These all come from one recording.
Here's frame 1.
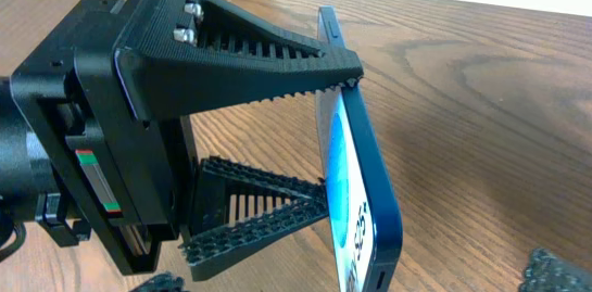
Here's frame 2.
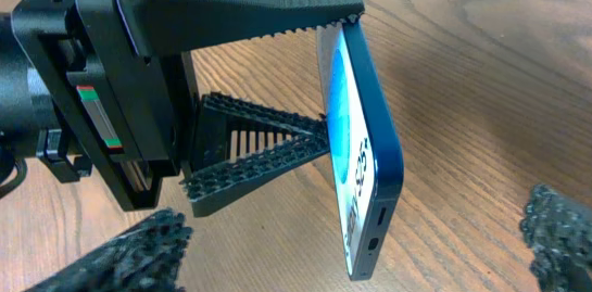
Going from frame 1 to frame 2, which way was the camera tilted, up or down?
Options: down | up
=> down
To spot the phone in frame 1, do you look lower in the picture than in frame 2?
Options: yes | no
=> yes
